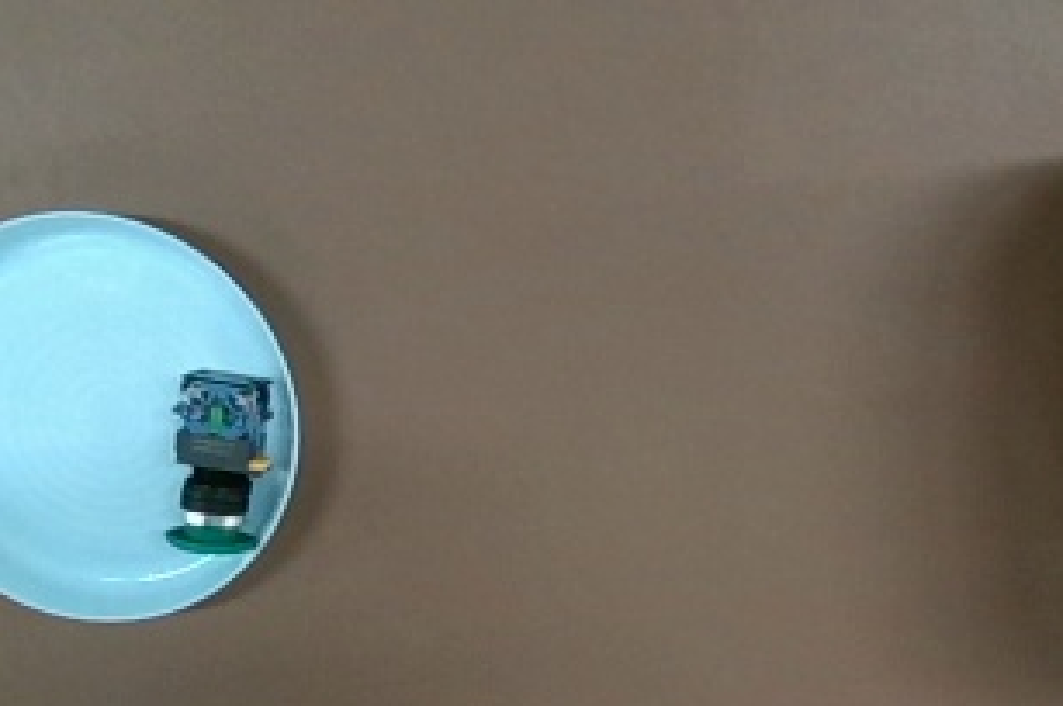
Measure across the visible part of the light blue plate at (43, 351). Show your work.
Real size ≈ 18.4 cm
Edges: (91, 216), (91, 621)
Size in the image = 621 − 216 = 405 px
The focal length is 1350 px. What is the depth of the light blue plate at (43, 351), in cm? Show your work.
Depth = focal length × real size / size in the image = 1350 × 18.4 / 405 = 61.3 cm
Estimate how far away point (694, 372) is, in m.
0.61
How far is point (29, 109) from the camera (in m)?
0.58
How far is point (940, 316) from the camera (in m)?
0.60
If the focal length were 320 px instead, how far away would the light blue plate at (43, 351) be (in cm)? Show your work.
Depth = focal length × real size / size in the image = 320 × 18.4 / 405 = 14.5 cm
